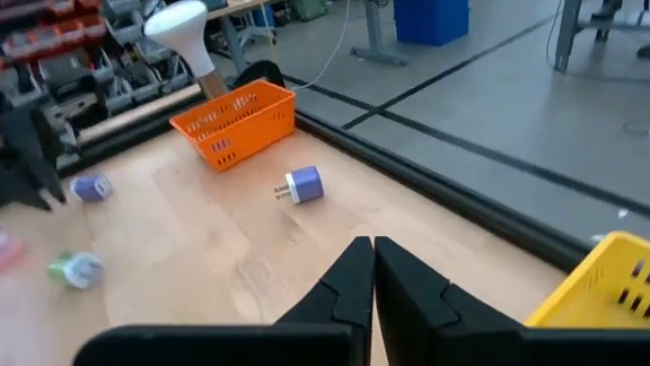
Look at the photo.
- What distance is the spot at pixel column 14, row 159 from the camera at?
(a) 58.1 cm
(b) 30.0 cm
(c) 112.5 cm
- b
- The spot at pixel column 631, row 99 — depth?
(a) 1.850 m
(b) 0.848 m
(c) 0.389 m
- a
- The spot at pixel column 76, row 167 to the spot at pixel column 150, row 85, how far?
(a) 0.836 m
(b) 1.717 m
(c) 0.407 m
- b
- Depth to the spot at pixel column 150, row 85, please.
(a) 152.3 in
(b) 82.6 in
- b
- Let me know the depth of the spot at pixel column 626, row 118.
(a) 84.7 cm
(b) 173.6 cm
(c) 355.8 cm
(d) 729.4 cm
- b
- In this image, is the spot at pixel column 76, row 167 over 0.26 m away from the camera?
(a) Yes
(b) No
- a
